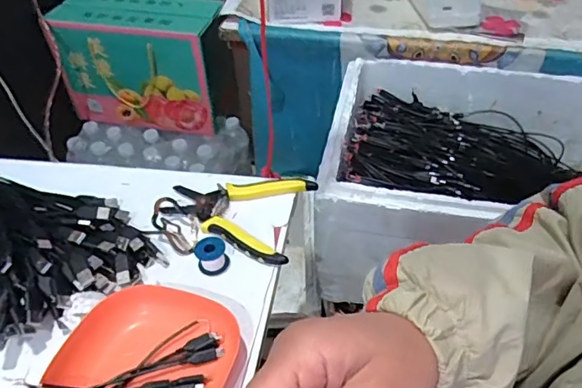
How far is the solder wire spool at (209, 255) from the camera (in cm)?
50.4
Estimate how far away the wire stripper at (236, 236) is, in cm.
55.7
